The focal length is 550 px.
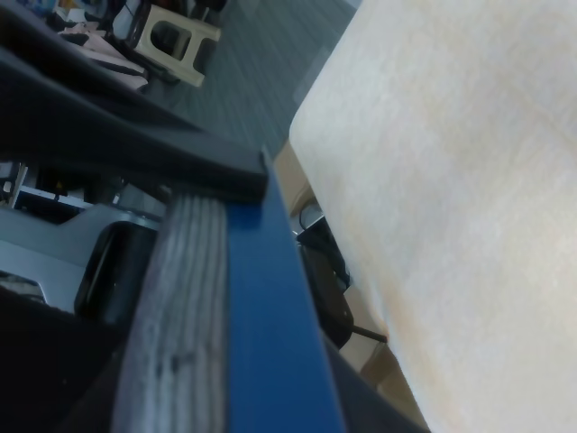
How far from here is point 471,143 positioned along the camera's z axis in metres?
0.40

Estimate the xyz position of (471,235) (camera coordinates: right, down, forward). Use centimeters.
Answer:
(11.9, 0.5, 37.2)

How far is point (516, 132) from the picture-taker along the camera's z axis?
0.36 meters

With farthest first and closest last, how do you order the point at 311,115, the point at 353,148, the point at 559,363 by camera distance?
the point at 311,115
the point at 353,148
the point at 559,363

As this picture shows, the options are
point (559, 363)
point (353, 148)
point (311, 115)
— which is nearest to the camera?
point (559, 363)

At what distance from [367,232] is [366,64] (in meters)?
0.18

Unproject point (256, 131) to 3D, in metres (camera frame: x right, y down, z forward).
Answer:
(-0.170, -0.441, 2.513)

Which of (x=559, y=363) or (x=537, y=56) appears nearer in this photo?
(x=559, y=363)

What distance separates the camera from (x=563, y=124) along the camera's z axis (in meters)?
0.34

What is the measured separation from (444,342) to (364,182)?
0.17m

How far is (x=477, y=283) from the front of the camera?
0.36 metres

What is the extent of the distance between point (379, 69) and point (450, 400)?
0.31 meters

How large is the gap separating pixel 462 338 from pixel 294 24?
90.42 inches

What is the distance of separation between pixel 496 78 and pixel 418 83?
84 millimetres

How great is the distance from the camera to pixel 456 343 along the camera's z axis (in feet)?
1.18

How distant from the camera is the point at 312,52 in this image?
87.83 inches

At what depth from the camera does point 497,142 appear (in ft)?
1.23

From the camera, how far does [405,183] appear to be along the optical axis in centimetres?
44.2

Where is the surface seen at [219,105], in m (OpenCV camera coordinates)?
(-0.404, -0.664, 3.011)

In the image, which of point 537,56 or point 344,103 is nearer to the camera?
point 537,56

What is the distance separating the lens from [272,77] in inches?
98.80

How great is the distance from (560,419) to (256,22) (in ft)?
9.23

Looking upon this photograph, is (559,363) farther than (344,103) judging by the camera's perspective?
No
